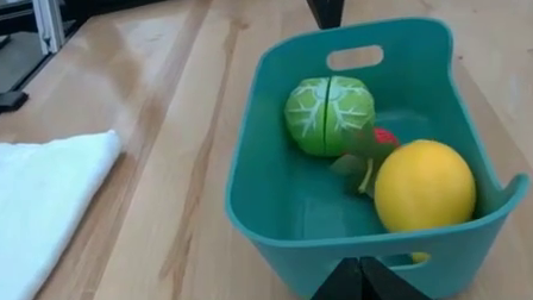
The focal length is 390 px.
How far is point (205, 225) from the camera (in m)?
0.219
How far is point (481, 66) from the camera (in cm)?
28.0
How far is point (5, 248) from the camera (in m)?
0.223
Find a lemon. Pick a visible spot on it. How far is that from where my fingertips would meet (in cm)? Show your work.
Where the fingertips would meet: pixel (356, 271), depth ≈ 10.9 cm
Lemon: pixel (425, 198), depth ≈ 15.6 cm
Ahead = object depth − fingertip depth = 15.6 − 10.9 = 4.7 cm
Right of the fingertips ≈ 3.2 cm
Down from the fingertips ≈ -2.2 cm
Distance = √(ahead² + right² + down²) = √(4.7² + 3.2² + (-2.2)²) = 6.1 cm
